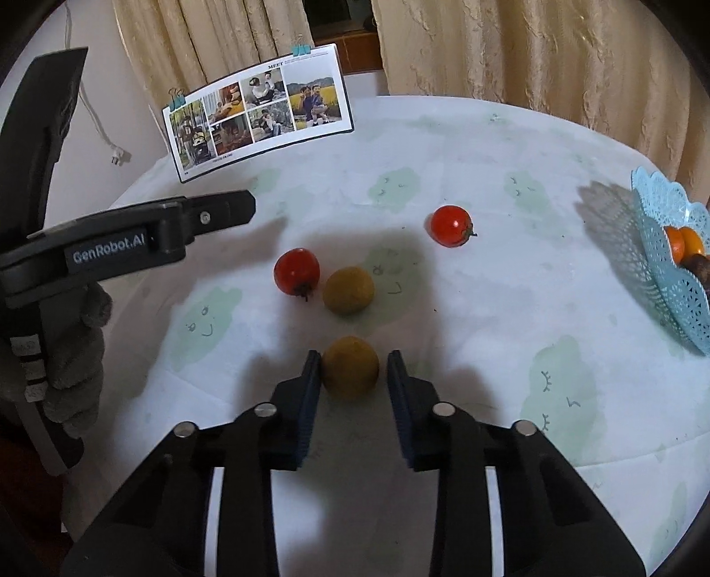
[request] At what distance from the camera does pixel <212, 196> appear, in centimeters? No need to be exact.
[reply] 11
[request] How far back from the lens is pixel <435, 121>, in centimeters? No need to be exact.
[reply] 33
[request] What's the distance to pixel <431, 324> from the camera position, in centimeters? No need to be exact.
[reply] 14
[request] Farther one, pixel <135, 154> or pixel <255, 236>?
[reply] pixel <135, 154>
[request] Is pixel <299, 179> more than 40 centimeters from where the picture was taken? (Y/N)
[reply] N
